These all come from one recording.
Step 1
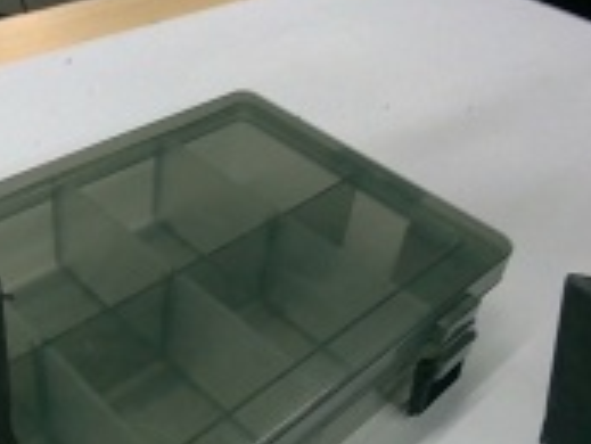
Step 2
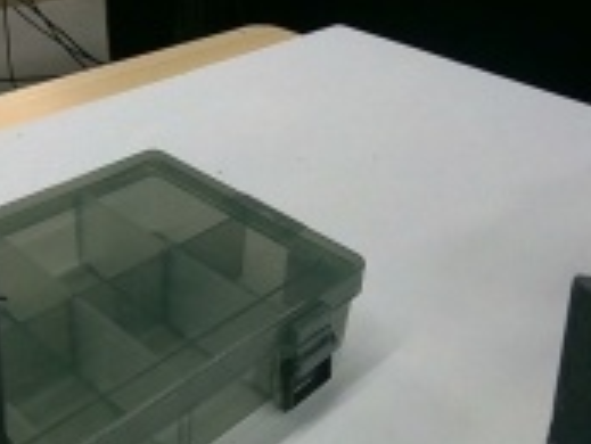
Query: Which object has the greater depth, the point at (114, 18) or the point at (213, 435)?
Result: the point at (114, 18)
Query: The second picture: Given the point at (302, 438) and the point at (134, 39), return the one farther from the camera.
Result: the point at (134, 39)
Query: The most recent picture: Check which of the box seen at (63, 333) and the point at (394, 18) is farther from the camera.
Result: the point at (394, 18)
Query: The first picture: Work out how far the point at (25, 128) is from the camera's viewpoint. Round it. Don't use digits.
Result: thirty-six centimetres
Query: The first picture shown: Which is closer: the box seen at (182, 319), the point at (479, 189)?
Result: the box seen at (182, 319)
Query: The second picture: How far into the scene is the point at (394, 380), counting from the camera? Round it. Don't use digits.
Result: thirty-one centimetres
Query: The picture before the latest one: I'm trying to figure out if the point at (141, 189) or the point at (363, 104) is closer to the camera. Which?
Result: the point at (141, 189)
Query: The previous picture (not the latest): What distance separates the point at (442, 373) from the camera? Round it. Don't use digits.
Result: twenty-four centimetres
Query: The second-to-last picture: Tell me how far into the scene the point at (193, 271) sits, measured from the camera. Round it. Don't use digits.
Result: twenty-four centimetres
